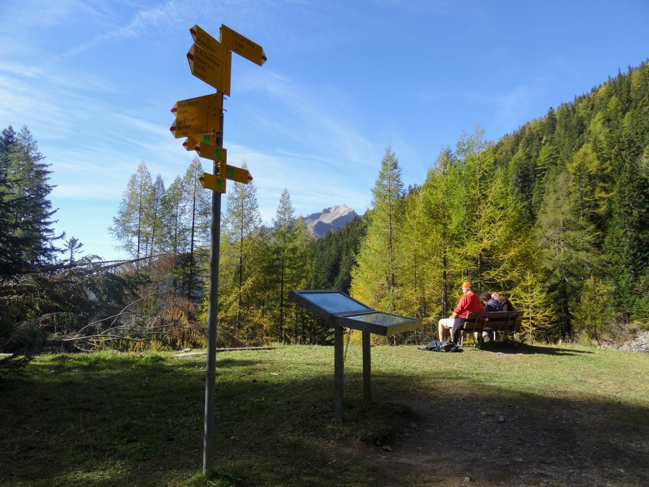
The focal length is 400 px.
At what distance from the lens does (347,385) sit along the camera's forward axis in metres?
5.66

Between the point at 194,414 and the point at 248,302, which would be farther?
the point at 248,302

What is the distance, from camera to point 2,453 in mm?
3645

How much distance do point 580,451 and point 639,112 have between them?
89.3 m

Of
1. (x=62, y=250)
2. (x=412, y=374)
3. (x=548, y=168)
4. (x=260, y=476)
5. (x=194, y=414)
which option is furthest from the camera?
(x=548, y=168)

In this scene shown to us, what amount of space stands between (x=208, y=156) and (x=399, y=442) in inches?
127

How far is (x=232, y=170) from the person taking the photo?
10.1 feet

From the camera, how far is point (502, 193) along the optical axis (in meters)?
17.4

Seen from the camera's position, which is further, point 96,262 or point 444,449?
point 96,262

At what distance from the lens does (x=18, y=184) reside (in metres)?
22.9

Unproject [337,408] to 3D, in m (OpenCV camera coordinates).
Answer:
(0.13, 1.74, 4.18)

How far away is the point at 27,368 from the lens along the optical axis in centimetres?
649

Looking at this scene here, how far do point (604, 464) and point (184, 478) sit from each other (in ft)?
11.6

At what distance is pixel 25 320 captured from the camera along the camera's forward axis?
341 inches

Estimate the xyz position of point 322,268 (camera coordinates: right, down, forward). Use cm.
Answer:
(-30, 485, 7769)

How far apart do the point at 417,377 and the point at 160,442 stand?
152 inches

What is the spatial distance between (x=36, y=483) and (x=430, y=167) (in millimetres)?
24408

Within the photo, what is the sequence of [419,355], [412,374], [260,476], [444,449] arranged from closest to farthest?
[260,476] < [444,449] < [412,374] < [419,355]

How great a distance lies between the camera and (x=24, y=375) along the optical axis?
5.67 metres

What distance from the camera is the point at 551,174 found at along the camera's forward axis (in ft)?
216

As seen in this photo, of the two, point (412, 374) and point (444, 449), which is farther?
point (412, 374)

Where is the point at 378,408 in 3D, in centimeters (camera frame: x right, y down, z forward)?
(61, 186, 446)

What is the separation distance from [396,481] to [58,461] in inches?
118
